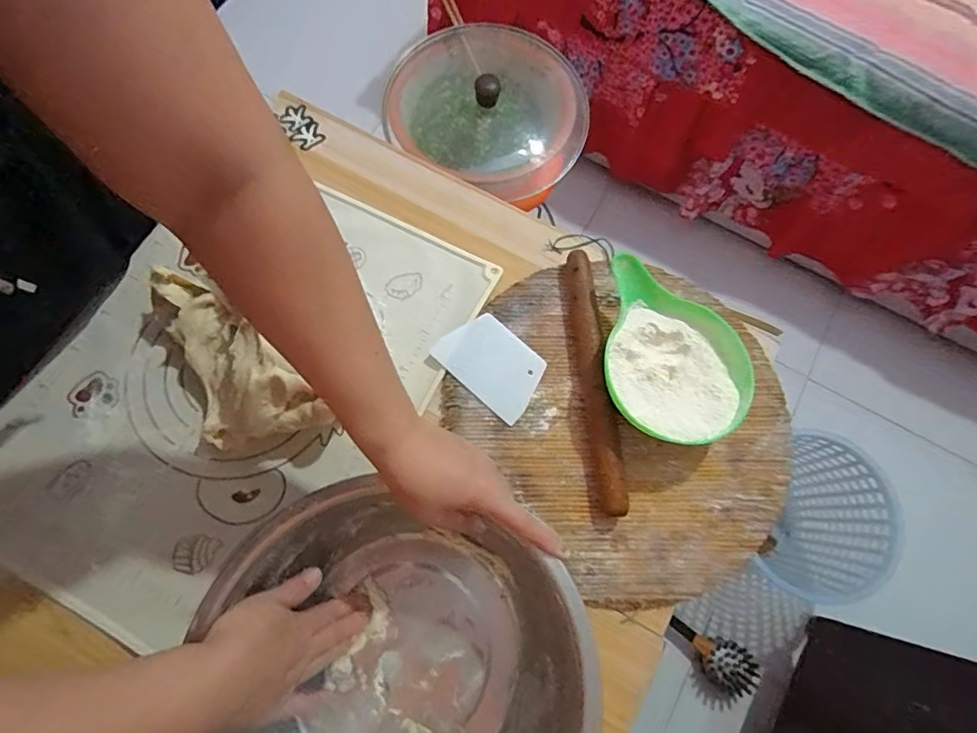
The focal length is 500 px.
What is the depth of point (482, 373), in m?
0.540
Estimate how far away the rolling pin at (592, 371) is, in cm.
52.5
